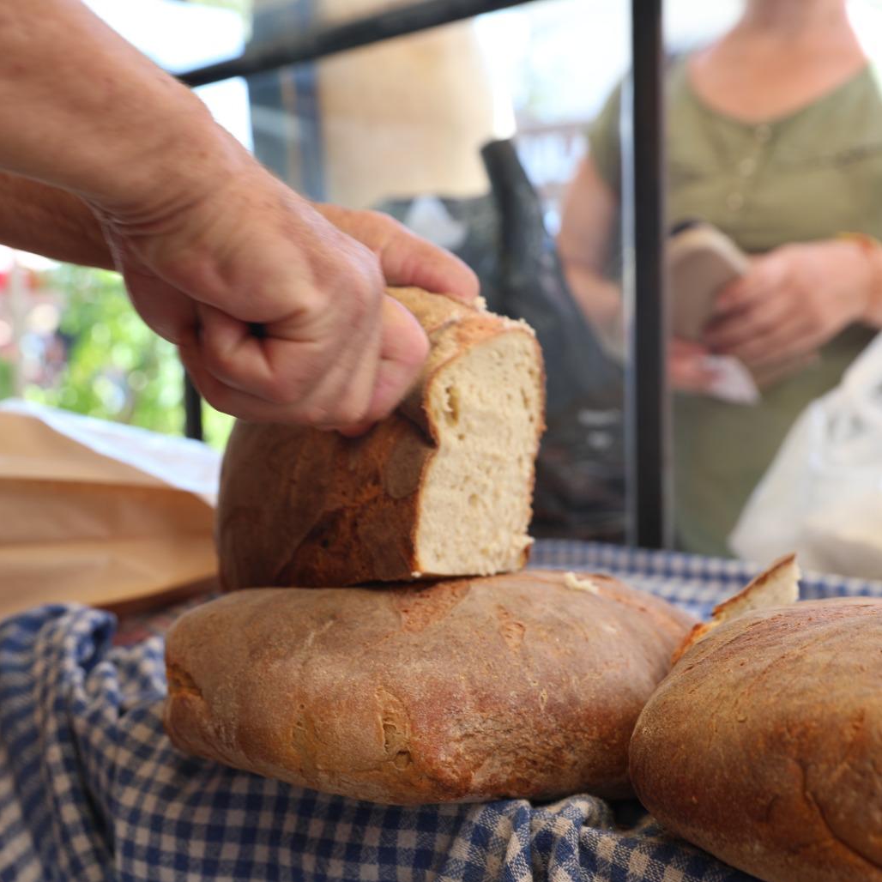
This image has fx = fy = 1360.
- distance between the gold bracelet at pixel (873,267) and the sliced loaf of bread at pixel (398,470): 74.7 cm
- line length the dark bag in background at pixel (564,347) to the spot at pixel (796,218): 37.7 cm
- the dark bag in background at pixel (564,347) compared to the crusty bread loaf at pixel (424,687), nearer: the crusty bread loaf
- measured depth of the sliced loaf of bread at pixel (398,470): 76.1 cm
